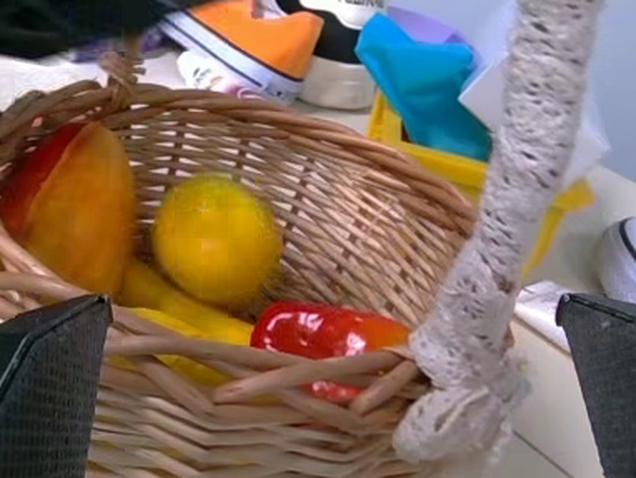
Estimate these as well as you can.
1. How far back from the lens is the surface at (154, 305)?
Maybe 0.262m.
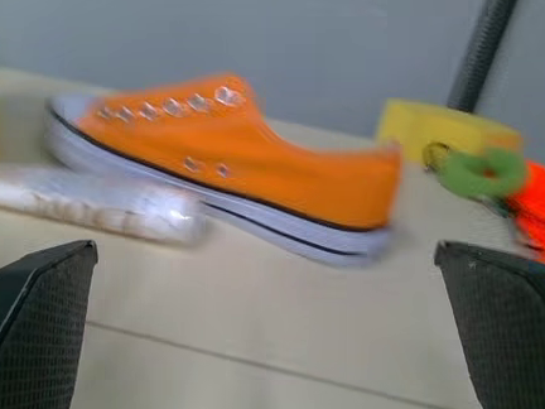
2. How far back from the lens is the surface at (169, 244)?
Maybe 0.294m.
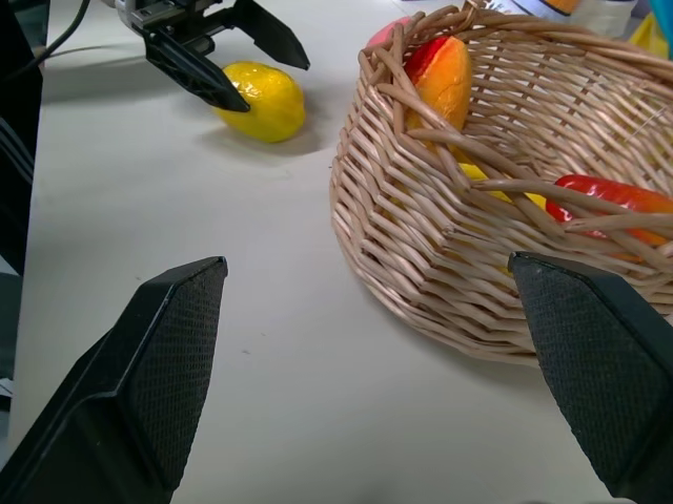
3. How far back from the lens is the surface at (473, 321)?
Maybe 0.190m.
